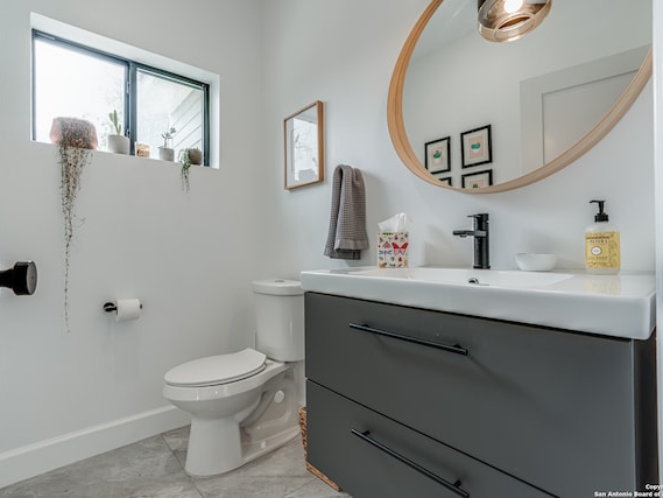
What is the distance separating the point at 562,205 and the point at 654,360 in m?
0.59

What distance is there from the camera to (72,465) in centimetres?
155

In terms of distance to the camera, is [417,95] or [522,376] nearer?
[522,376]

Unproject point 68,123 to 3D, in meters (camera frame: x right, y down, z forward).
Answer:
(-1.24, -0.59, 1.61)

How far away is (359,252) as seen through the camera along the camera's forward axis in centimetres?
165

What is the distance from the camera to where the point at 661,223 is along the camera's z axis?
394mm

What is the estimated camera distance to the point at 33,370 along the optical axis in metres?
1.51

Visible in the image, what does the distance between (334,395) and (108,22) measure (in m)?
2.05

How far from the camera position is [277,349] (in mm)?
1723

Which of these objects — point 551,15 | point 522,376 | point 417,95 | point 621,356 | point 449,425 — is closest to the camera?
point 621,356

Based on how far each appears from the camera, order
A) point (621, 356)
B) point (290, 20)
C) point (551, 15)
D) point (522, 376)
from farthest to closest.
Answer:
point (290, 20) > point (551, 15) > point (522, 376) > point (621, 356)

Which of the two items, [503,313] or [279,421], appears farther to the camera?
[279,421]

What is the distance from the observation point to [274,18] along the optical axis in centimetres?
219

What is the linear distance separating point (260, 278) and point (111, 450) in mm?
1160

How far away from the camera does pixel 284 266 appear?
2092 mm

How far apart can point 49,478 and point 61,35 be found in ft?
6.72

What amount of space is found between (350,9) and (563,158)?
4.09 feet

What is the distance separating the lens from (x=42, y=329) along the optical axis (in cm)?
153

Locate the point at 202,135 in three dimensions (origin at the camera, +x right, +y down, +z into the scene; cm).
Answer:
(-83, -72, 220)

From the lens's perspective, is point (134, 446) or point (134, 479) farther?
point (134, 446)

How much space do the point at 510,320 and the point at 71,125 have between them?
6.45ft

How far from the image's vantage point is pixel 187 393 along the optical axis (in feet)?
4.48

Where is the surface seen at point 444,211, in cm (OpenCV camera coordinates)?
(43, -14, 135)
